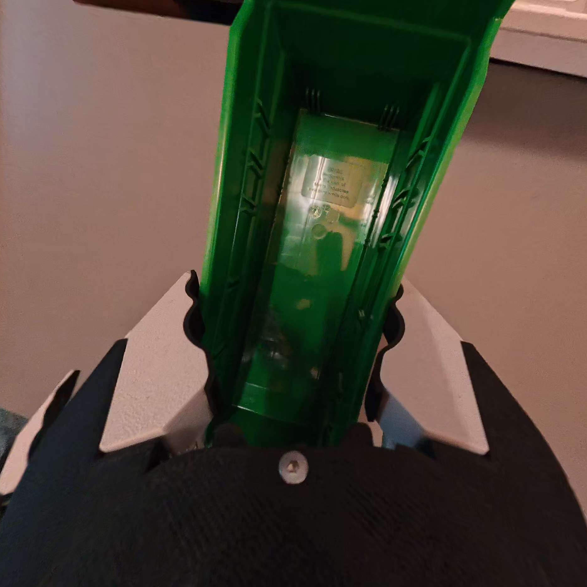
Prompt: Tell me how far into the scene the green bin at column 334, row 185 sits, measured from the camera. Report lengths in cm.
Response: 18.2 centimeters.

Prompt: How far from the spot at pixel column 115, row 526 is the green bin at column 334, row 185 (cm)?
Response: 19.1 centimeters.

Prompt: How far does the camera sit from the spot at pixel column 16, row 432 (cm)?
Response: 155.0 centimeters.

